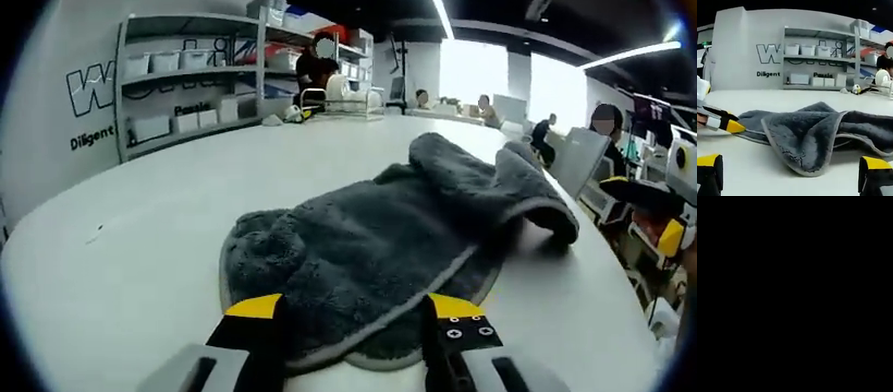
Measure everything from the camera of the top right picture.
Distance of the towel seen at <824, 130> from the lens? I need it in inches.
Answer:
8.4 in.
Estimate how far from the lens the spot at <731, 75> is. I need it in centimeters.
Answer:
262.5 cm.
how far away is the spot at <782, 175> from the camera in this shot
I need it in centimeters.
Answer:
17.2 cm.
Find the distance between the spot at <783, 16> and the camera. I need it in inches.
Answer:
104.8 in.
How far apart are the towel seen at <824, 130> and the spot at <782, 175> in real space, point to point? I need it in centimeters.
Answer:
10.1 cm.
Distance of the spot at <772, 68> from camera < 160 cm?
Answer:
No.
